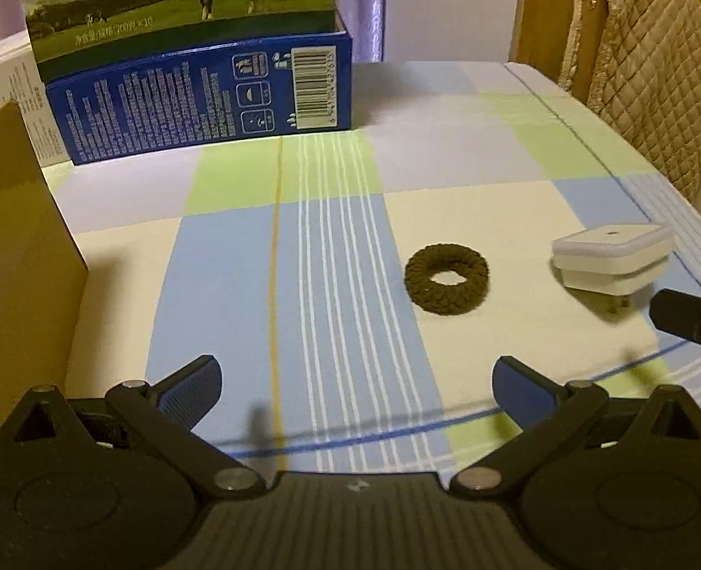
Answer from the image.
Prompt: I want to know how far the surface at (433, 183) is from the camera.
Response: 30.3 cm

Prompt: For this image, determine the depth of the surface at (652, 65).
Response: 44.7 cm

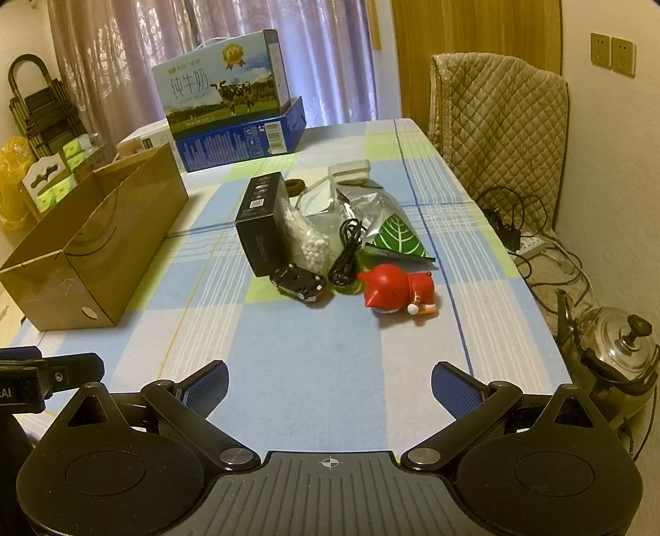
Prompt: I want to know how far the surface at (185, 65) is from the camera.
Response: 54.0 cm

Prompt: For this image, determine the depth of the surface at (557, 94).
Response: 62.6 cm

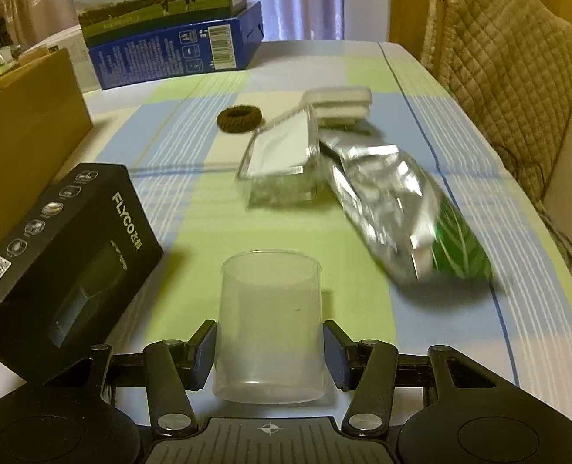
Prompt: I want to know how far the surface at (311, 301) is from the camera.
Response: 13.8 cm

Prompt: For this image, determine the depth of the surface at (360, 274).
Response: 20.5 cm

